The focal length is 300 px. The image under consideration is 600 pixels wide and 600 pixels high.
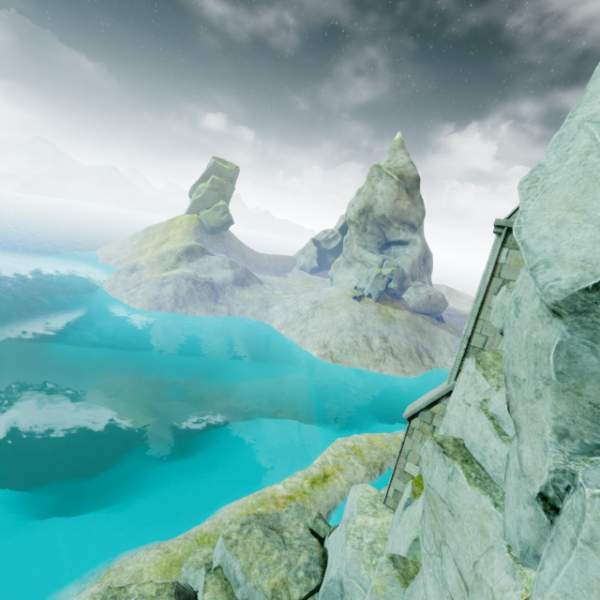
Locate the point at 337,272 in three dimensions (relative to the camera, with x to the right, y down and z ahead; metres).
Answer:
(6.21, -4.64, 50.28)

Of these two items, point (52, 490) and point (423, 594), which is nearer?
point (423, 594)

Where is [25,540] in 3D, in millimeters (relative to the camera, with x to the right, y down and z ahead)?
(-11633, 10201, 12727)

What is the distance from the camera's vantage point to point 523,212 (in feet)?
5.80

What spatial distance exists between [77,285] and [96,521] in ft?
172

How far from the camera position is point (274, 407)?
104 ft

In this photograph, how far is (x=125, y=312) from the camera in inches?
1553

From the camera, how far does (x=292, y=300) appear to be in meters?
46.4

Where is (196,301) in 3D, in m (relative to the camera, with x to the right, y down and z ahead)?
(-14.81, 0.20, 42.88)

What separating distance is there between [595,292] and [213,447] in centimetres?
2453

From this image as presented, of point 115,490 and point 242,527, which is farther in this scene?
point 115,490

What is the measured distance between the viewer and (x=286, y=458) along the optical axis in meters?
20.5

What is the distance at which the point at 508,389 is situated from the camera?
1.87m

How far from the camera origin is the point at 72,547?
41.8ft

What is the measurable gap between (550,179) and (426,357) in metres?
42.2

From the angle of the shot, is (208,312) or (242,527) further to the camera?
(208,312)

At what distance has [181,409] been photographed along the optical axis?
94.4 ft

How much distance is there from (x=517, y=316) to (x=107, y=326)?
43.0m

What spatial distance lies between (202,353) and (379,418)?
70.4ft

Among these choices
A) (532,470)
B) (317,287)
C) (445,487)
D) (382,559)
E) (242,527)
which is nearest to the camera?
(532,470)

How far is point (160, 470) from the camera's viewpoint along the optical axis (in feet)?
63.3

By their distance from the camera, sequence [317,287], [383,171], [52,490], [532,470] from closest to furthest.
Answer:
[532,470] < [52,490] < [383,171] < [317,287]

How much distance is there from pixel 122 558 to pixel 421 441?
1320 centimetres
